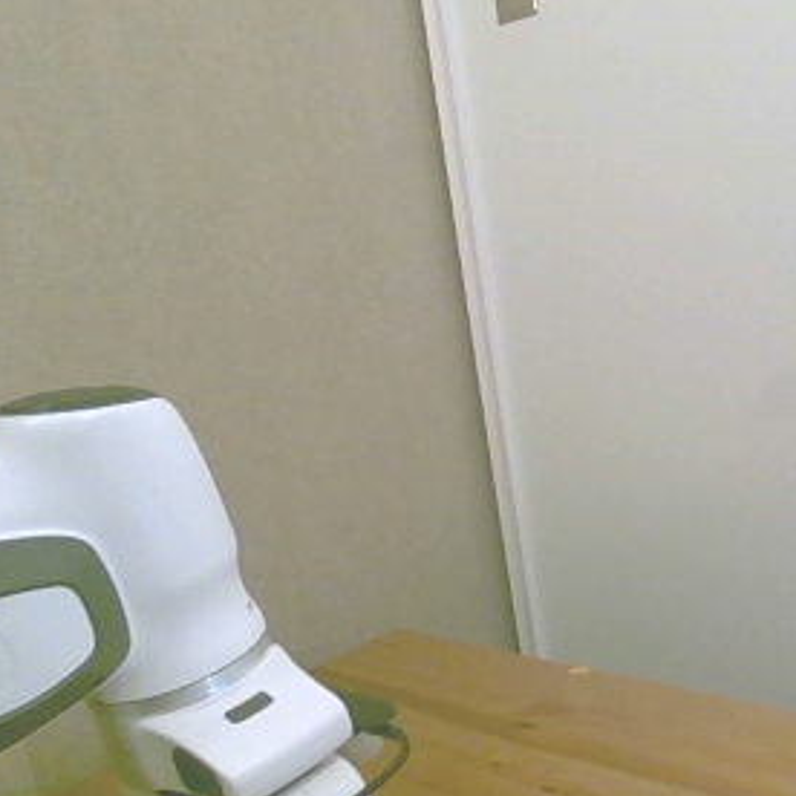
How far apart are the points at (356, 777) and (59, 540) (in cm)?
16.0
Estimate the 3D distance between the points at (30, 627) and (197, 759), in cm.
9.0
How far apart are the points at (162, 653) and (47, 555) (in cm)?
7.1
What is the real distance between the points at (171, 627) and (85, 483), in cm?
7.3
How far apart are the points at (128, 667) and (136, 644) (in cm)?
1.3
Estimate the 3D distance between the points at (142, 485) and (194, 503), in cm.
2.5
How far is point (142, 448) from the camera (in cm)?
47.5
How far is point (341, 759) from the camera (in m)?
0.502
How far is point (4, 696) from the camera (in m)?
0.433
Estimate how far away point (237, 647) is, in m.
0.509
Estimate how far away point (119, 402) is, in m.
0.473
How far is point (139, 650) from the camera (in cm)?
48.3
